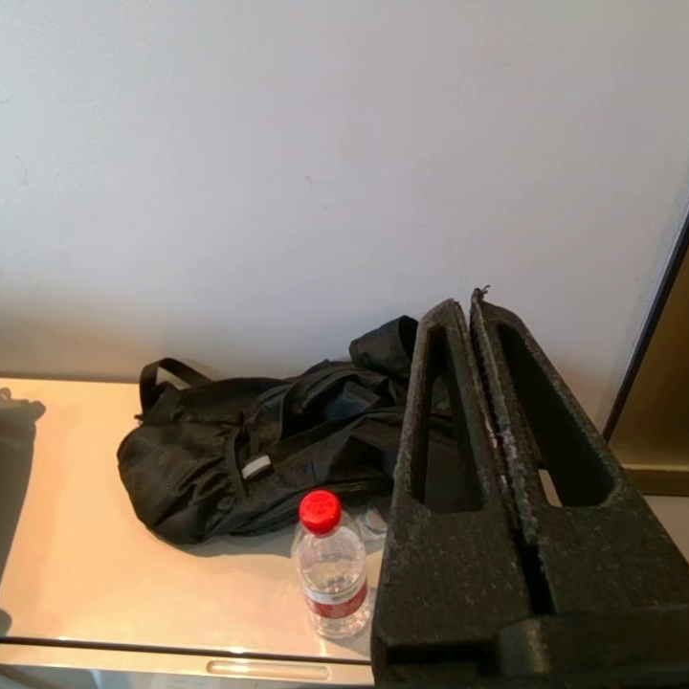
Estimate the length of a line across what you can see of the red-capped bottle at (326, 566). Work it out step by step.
Physical size ≈ 5.7 cm
Edges: (300, 574), (367, 555)
Size in pixels = √((367 - 300)² + (574 - 555)²) = 70 px
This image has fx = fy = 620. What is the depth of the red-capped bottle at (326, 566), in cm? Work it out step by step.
Depth = focal length · physical size / size in pixels = 620 · 5.7 / 70 = 50.5 cm
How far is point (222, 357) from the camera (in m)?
0.804
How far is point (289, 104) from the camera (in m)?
0.552
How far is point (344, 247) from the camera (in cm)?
66.2
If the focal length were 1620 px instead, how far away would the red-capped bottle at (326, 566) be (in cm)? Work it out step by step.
Depth = focal length · physical size / size in pixels = 1620 · 5.7 / 70 = 131.9 cm
